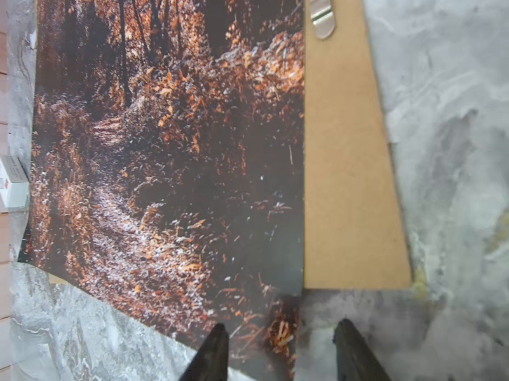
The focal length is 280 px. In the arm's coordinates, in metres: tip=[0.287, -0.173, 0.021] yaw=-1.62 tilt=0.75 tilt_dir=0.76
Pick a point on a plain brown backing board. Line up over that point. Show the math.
Plain brown backing board: at (348, 181)
Where the gripper would land: (293, 328)
Error right in the picture: about 0.022 m
Error up in the picture: about 0.050 m
Picture right, in the arm's axes = (cos(yaw), sin(yaw)) = (cos(-1.62), sin(-1.62)) = (-0.049, -0.999)
Picture up, in the arm's axes = (-sin(yaw), cos(yaw)) = (0.999, -0.049)
Move = error right * picture right + error up * picture up = 0.022 * (-0.049, -0.999) + 0.050 * (0.999, -0.049) = (0.049, -0.024) m
Goal = tip + move = (0.287, -0.173) + (0.049, -0.024) = (0.336, -0.197) m
Length of the move = sqrt(0.049^2 + (-0.024)^2) = 0.055 m
Already lined up (within 0.02 m)? 0.055 >= 0.02, so no
